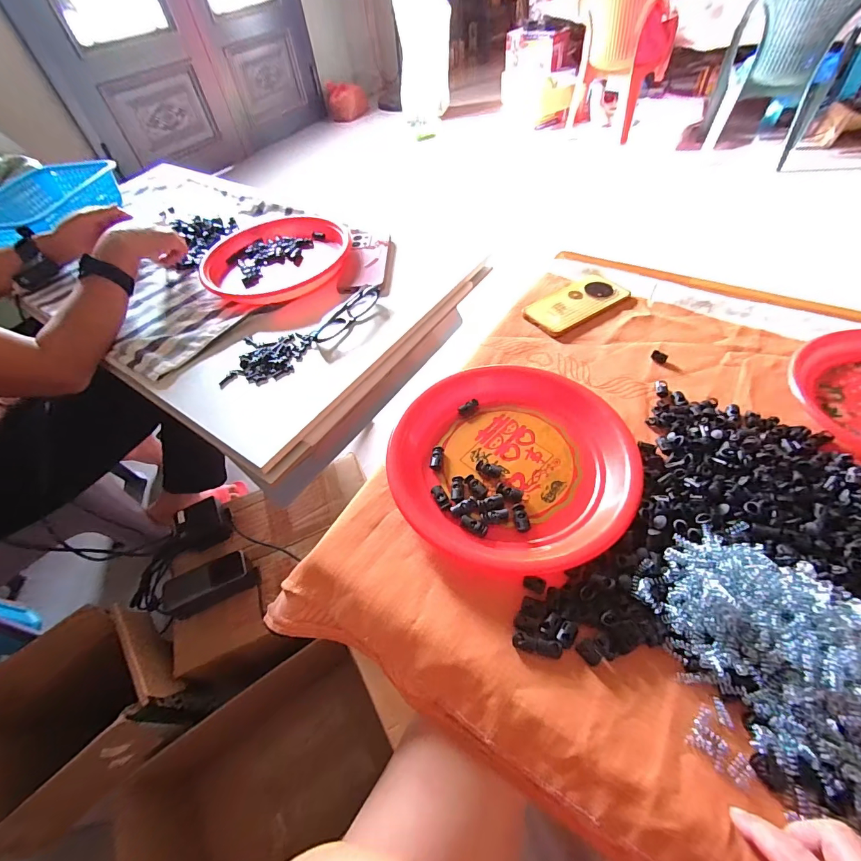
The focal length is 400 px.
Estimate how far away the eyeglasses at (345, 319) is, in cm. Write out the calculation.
Edges: (317, 345), (379, 287)
Physical size parallel to the image plane ≈ 12.6 cm
Size in the image = √((379 − 317)² + (345 − 287)²) = 85 px
Distance from the camera = focal length × physical size ÷ size in the image = 400 × 12.6 ÷ 85 = 59.3 cm
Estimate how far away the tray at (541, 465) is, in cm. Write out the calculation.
Edges: (385, 472), (644, 472)
Physical size parallel to the image plane ≈ 28.3 cm
Size in the image = 644 − 385 = 259 px
Distance from the camera = focal length × physical size ÷ size in the image = 400 × 28.3 ÷ 259 = 43.7 cm
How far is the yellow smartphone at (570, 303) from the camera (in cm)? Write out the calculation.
Edges: (523, 314), (630, 294)
Physical size parallel to the image plane ≈ 16.8 cm
Size in the image = √((630 − 523)² + (314 − 294)²) = 109 px
Distance from the camera = focal length × physical size ÷ size in the image = 400 × 16.8 ÷ 109 = 61.7 cm
